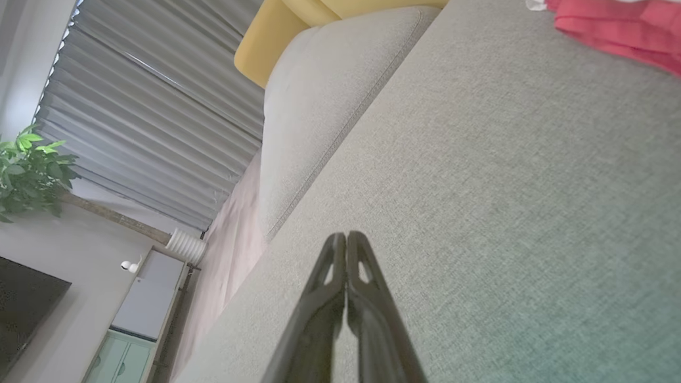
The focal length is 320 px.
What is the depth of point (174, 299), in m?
2.612
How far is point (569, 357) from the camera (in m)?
0.116
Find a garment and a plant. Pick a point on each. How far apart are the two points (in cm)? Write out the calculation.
Garment: pixel (645, 12), depth ≈ 12.1 cm
Plant: pixel (21, 173), depth ≈ 252.7 cm
Difference across the image ≈ 273.7 cm
Depth difference = 252.7 − 12.1 = 240.6 cm
Straight-line distance = √(difference across the image² + depth difference²) = √(273.7² + 240.6²) = 364.4 cm
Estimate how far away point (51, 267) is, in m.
2.435
